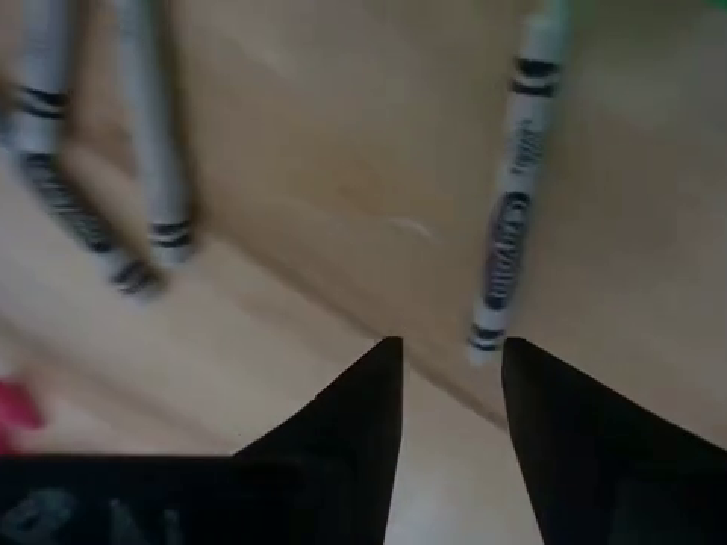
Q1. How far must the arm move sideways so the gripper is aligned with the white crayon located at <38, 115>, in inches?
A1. 4.0 inches to the left, more or less.

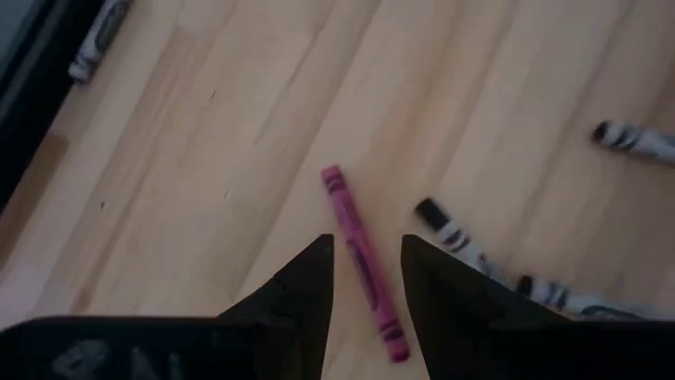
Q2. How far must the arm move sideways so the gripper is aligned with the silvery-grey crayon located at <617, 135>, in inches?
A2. 3.7 inches to the right, more or less.

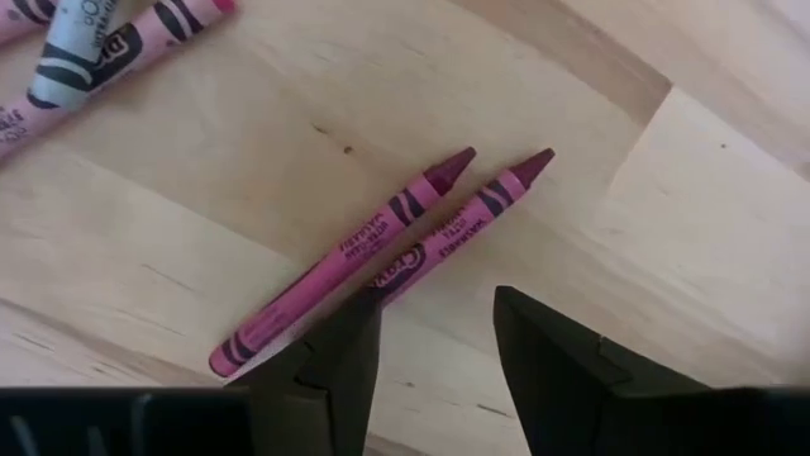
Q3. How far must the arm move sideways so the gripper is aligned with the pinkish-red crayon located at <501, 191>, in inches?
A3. 0.6 inches to the right, more or less.

